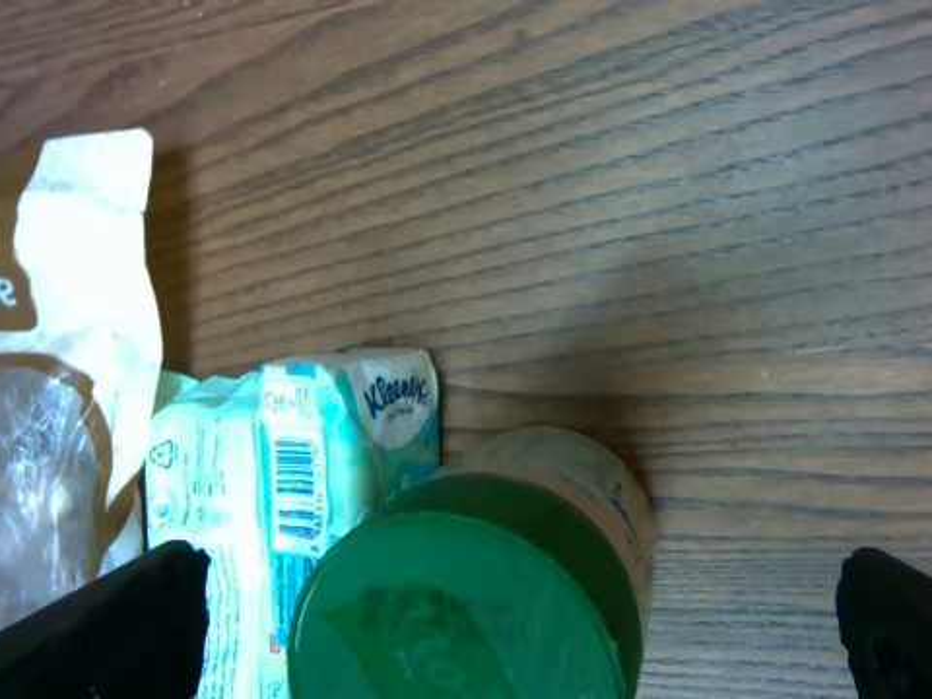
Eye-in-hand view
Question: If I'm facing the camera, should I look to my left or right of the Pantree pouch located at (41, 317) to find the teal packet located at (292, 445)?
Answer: left

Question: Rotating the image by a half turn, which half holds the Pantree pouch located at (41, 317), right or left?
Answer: right

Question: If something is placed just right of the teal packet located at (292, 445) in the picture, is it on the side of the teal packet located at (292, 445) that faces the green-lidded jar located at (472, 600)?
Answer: yes

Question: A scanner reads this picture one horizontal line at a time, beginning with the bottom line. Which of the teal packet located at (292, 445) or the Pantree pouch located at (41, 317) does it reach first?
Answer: the teal packet

